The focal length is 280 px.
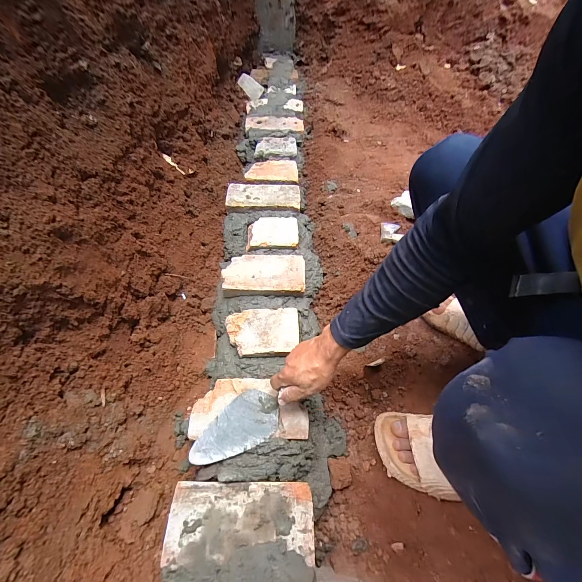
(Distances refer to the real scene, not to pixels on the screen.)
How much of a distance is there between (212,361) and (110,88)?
598mm

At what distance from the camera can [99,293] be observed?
0.490 m

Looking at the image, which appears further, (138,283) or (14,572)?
(138,283)

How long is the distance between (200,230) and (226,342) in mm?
332

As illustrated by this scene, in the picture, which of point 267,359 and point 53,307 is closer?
point 53,307

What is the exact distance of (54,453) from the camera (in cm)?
39.6

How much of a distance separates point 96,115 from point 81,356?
467mm

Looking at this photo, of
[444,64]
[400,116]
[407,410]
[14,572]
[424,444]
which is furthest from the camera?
[444,64]

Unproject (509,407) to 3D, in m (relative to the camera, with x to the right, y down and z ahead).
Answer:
(0.126, 0.067, 0.165)

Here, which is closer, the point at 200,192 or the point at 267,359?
the point at 267,359

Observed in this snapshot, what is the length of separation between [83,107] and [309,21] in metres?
1.332

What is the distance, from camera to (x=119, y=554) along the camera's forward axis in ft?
1.343

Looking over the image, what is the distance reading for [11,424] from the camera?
1.193 ft

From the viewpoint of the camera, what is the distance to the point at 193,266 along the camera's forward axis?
739mm

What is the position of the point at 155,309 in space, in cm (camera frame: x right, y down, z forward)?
(-28.1, 3.7, 59.3)

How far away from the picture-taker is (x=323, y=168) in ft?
3.357

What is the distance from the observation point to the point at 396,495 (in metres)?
0.485

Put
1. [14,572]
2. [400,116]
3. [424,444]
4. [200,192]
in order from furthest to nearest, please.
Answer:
[400,116] → [200,192] → [424,444] → [14,572]

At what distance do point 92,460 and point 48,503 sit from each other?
0.219 feet

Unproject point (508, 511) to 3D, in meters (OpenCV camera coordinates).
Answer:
(0.121, 0.123, 0.159)

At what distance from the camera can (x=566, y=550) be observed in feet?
0.492

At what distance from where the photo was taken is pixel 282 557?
0.413 metres

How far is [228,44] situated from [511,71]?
127.9cm
